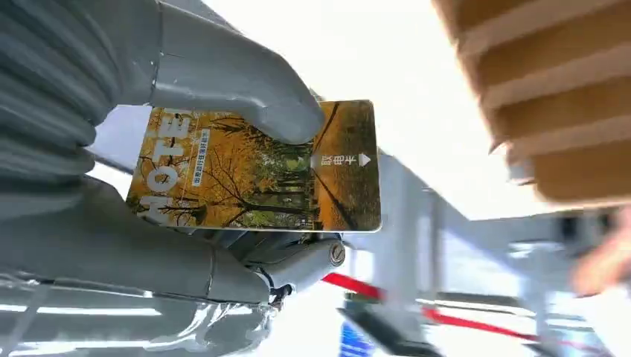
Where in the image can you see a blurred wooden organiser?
(551, 97)

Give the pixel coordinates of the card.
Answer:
(257, 167)

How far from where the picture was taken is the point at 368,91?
303 mm
